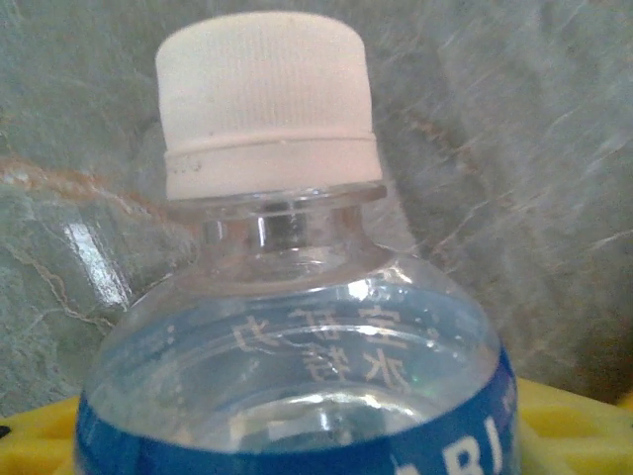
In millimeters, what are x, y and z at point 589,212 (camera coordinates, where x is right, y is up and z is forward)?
(82, 8, 113)

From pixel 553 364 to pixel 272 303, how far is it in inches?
3.88

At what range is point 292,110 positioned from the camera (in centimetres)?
7.6

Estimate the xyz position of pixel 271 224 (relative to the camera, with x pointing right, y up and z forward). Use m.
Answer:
(-0.008, 0.003, 0.081)

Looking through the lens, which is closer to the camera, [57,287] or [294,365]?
[294,365]

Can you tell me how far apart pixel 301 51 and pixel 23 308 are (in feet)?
0.302

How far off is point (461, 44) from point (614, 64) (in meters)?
0.046

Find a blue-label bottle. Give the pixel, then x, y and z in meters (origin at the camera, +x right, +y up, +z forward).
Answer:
(297, 416), at (-0.002, -0.025, 0.054)

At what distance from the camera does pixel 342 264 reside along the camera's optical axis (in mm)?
82

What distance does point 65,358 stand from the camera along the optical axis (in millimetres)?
101

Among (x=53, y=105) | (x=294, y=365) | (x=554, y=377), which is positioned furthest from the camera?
(x=554, y=377)

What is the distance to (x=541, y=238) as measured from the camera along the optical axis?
112mm

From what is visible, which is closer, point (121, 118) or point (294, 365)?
point (294, 365)

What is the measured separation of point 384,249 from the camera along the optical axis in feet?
0.339

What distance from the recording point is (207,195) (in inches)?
3.09

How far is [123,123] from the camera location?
9.5cm

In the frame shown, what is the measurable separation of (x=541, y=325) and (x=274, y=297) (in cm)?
9.0

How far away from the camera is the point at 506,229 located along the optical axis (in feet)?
0.363
